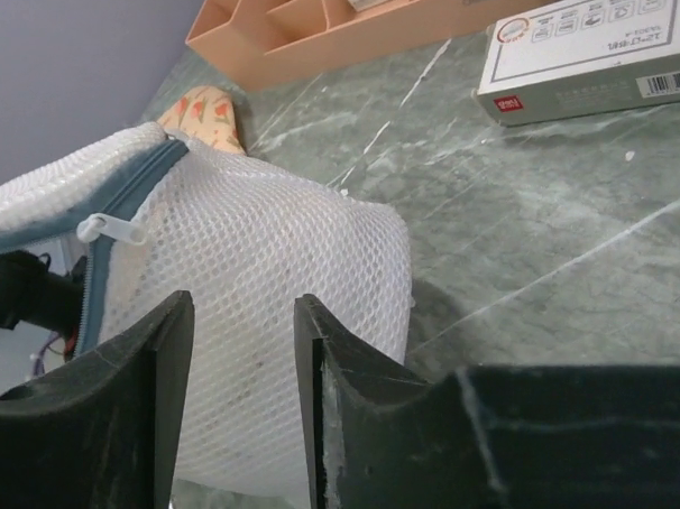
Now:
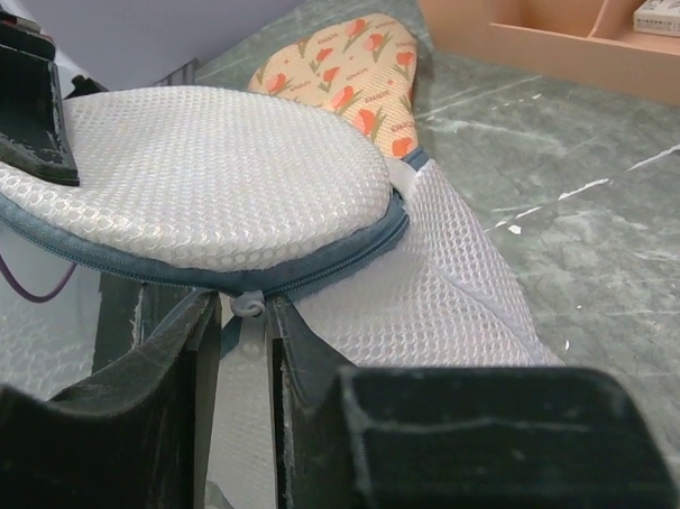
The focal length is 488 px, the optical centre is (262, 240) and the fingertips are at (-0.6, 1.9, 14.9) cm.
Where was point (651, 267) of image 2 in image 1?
[439, 167]
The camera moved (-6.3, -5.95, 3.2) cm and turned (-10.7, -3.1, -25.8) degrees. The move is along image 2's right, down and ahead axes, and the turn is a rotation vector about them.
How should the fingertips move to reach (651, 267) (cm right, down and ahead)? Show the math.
Same point in image 1: (439, 167)
Lens distortion: small
With the camera's turn undone = (439, 167) rotated by (10.7, 3.1, 25.8) degrees = (511, 168)
Parallax in x = 511 - 651 = -140 px
Pixels from centre = 511 - 262 = 249 px
Depth = (focal length * move right - pixels from centre * move ahead) / parallax = (488 * (-6.3) - 249 * 3.2) / (-140) = (-3074.4 - 796.8) / (-140) = -3871.2 / (-140) = 27.7 cm
Right of the camera ~ 22.4 cm
Down from the camera ~ 1.5 cm
From the fingertips = (right, down, depth) - fingertips = (22.4, 1.5, 27.7) - (-0.6, 1.9, 14.9) = (23.0, -0.4, 12.8) cm
Would the fingertips close on that exact spot? no
